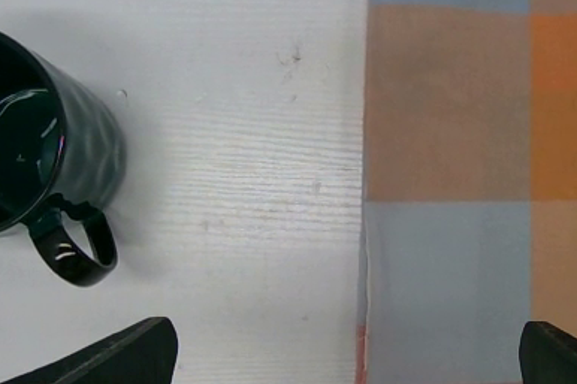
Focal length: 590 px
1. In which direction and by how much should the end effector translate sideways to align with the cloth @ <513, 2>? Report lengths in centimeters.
right by 8.4
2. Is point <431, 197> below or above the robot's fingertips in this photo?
above
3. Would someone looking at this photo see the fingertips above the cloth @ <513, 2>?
no
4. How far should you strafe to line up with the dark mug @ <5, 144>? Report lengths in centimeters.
left by 18.9
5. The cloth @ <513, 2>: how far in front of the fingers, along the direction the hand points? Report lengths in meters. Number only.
0.238
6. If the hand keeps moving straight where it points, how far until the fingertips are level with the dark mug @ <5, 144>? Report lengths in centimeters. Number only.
16.2
